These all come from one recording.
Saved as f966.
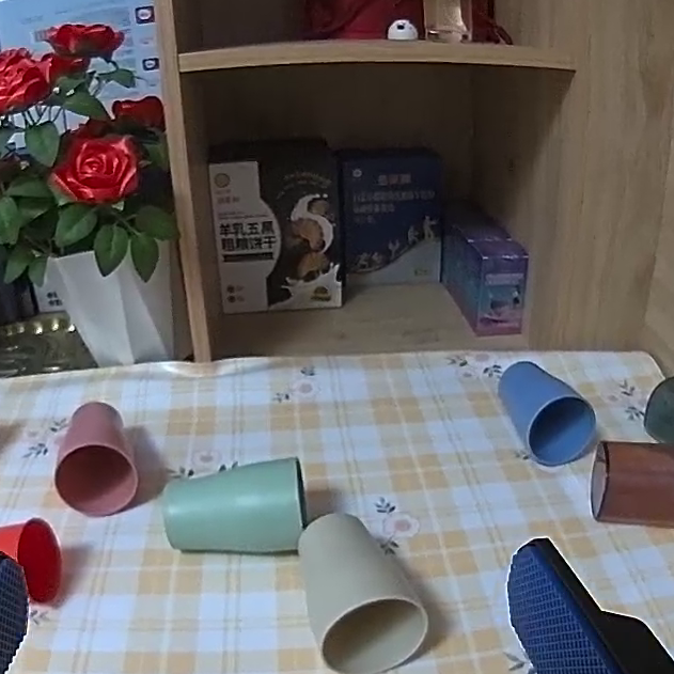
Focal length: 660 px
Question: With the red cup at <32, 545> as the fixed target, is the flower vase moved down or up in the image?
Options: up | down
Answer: down

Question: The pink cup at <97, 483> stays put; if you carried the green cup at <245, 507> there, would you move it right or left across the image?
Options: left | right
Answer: left

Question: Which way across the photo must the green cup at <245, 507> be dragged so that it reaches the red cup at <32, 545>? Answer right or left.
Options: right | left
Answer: left

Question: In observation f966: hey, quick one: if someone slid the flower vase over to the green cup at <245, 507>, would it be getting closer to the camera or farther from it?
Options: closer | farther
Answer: closer

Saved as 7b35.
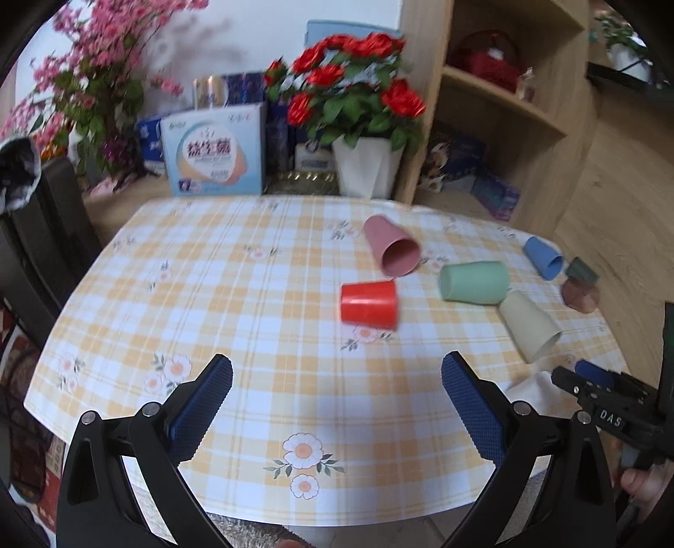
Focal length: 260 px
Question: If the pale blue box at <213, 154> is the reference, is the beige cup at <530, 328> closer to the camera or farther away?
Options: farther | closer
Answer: closer

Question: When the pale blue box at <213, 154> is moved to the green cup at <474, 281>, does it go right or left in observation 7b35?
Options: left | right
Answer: right

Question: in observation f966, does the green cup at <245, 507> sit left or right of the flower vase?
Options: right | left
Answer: right

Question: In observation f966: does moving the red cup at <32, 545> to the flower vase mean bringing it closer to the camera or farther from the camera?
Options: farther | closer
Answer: farther

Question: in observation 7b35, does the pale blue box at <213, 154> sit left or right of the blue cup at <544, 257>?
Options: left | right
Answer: left

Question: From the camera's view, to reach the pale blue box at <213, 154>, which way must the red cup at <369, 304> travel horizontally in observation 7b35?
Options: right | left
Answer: left

